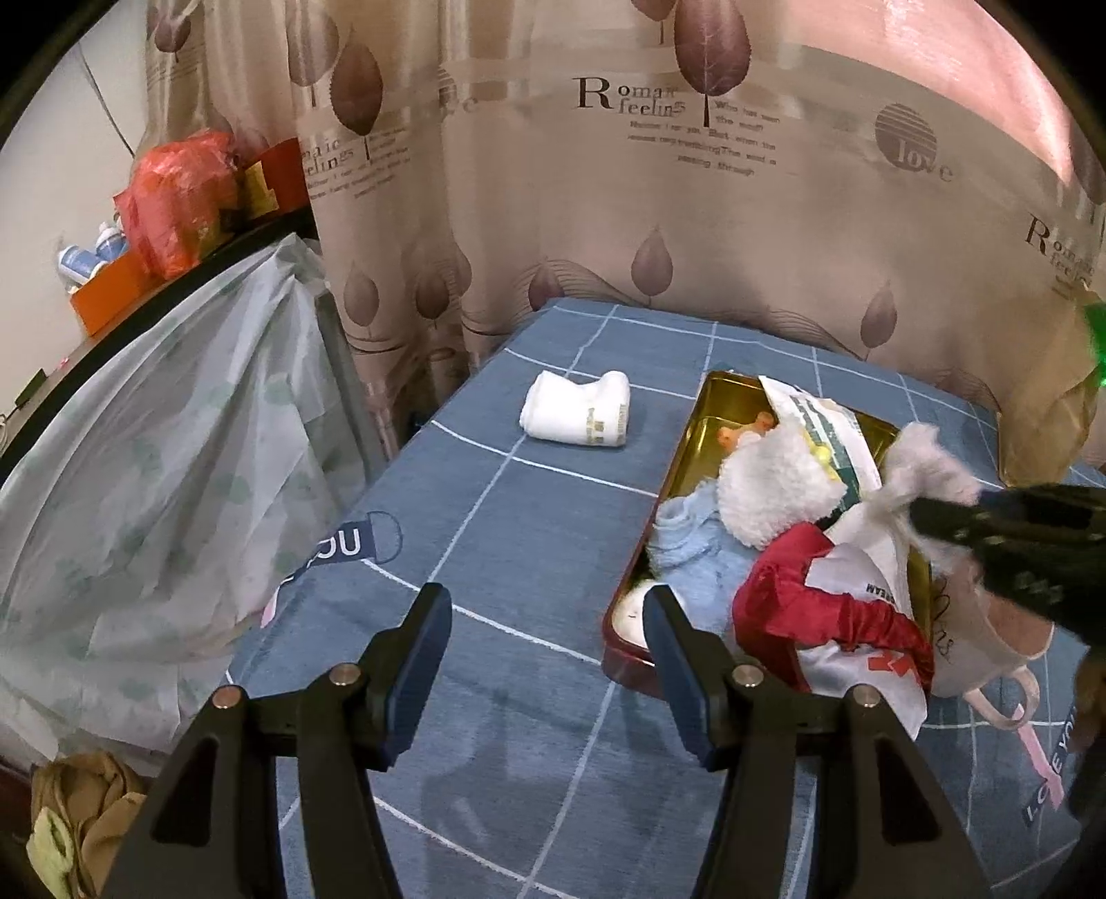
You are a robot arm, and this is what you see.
Q: What would the rolled white sock located at (x=578, y=415) measure tip to tip? Use a full sentence.
A: The maximum extent of the rolled white sock located at (x=578, y=415) is roughly 82 millimeters.
Q: Does the blue sock located at (x=692, y=547) or the rolled white sock located at (x=578, y=415) sit farther from the camera? Use a full sentence.
A: Of the blue sock located at (x=692, y=547) and the rolled white sock located at (x=578, y=415), the camera is farther from the rolled white sock.
Q: Ranking the table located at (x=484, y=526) and the white fluffy toy by distance from the camera, which comes out farther? Use a full sentence.
A: Of the table and the white fluffy toy, the one with the larger depth is the table.
Q: How far back from the lens is the curtain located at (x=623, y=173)? Use a full sentence.
A: The distance from the camera to the curtain is 373 millimeters.
